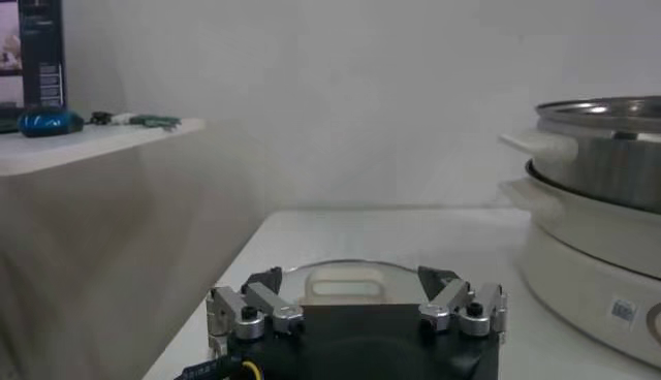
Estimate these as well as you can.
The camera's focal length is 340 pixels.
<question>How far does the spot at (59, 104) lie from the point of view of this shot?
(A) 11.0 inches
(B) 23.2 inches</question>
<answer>(B) 23.2 inches</answer>
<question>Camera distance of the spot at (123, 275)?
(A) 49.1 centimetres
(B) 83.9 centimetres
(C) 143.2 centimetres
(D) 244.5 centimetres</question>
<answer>(B) 83.9 centimetres</answer>
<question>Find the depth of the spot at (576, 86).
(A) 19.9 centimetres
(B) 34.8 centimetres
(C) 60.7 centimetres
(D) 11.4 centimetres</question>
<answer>(C) 60.7 centimetres</answer>
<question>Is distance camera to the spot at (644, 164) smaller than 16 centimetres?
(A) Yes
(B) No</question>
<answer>(B) No</answer>
